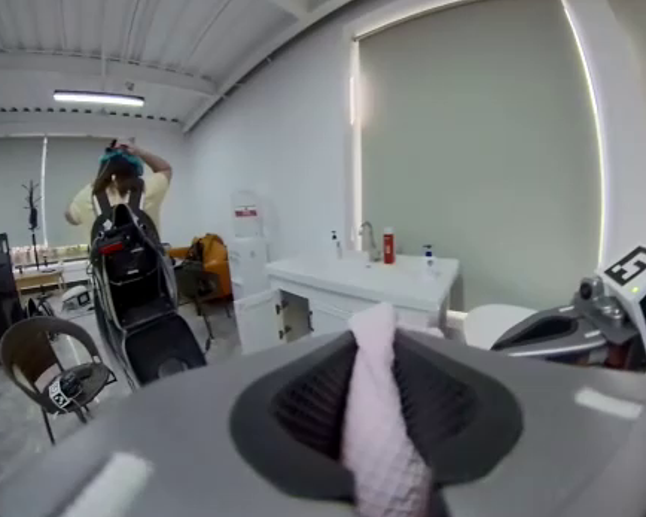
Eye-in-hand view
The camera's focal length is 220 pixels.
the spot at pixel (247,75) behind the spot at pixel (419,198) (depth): 0.9 m
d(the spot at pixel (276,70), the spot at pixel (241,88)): 0.7 m
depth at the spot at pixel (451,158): 1.1 m
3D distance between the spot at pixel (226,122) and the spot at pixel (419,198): 2.7 m
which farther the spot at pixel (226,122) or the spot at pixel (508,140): the spot at pixel (226,122)
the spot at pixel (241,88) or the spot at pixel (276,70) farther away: the spot at pixel (241,88)
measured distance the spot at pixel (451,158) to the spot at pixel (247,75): 2.6 m
